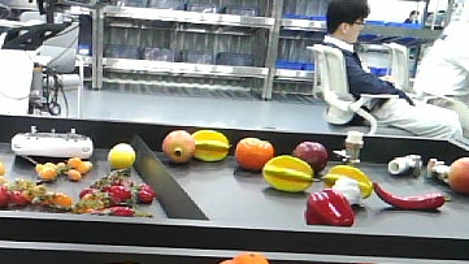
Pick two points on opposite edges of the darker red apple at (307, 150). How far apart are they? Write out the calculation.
Actual size ≈ 7.7 cm
Opposite edges: (298, 143), (325, 163)
Size in the image = √((325 - 298)² + (163 - 143)²) = 34 px
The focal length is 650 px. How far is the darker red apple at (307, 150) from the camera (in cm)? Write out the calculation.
Depth = focal length × actual size / size in the image = 650 × 7.7 / 34 = 147.2 cm
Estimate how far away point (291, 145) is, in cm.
158.0
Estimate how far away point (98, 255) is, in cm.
77.6
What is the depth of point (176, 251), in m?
0.794
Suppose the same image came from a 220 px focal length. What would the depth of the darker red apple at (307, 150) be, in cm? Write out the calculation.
Depth = focal length × actual size / size in the image = 220 × 7.7 / 34 = 49.8 cm
